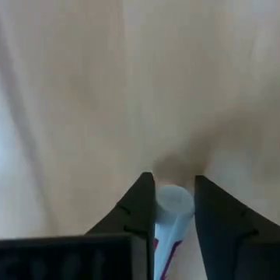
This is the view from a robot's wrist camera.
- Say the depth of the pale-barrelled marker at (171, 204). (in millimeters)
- It's about 95 mm away.
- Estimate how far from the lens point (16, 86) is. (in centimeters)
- About 10.1 cm from the camera.
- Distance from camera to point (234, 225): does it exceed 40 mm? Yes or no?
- yes
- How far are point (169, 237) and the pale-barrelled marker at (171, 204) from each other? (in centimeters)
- About 1.4 cm, straight-line.
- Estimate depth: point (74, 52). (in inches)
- Point (74, 52) sits about 3.6 in away.
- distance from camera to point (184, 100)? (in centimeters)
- That's 9.2 cm.
